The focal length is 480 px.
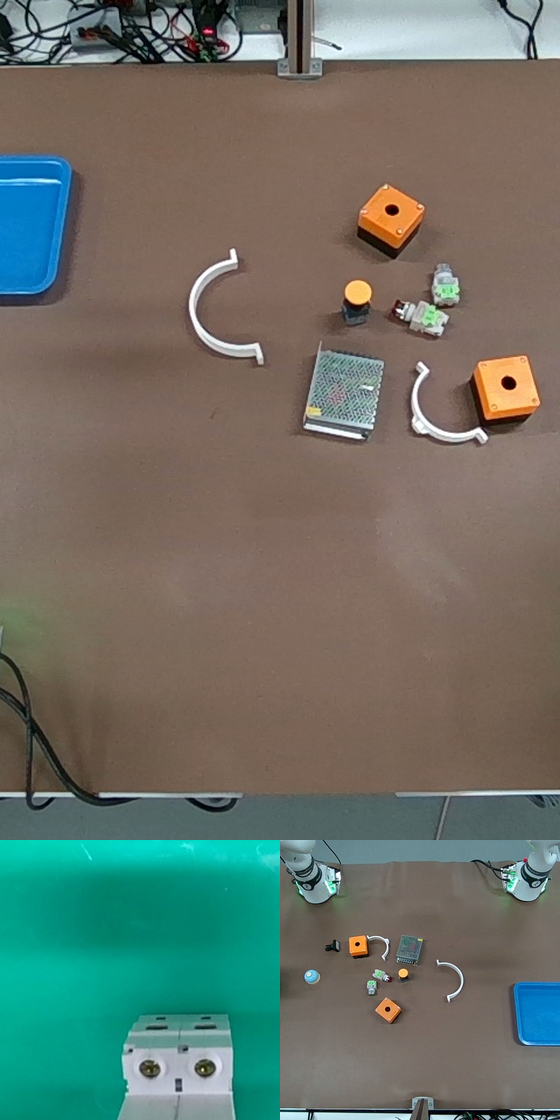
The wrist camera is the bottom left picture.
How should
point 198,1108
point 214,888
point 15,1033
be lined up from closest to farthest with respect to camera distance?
point 198,1108, point 214,888, point 15,1033

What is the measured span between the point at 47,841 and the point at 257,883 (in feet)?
0.260

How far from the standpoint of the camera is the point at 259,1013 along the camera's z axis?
0.187m

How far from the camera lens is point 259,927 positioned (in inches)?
7.05

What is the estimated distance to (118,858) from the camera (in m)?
0.181

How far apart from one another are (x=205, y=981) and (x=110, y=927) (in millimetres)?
43

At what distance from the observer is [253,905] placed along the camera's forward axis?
0.583 ft

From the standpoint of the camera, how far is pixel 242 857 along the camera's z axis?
0.571 feet

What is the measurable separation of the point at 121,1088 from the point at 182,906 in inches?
3.18

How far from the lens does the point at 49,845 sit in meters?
0.184

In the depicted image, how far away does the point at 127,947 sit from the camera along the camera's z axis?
189mm

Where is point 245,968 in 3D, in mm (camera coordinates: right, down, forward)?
(41, -5, 184)

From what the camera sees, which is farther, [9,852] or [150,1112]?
[9,852]

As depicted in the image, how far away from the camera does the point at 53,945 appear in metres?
0.193

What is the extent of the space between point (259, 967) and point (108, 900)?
64 millimetres

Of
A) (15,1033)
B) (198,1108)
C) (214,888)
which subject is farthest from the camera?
(15,1033)

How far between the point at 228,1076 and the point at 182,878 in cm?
7.6

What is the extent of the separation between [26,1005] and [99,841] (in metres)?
0.071

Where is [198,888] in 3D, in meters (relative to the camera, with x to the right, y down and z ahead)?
(0.022, -0.034, 0.179)

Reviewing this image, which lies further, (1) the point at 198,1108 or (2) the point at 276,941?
(2) the point at 276,941

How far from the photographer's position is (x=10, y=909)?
19.2 cm

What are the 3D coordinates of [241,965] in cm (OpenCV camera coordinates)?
(4.0, -0.6, 18.4)
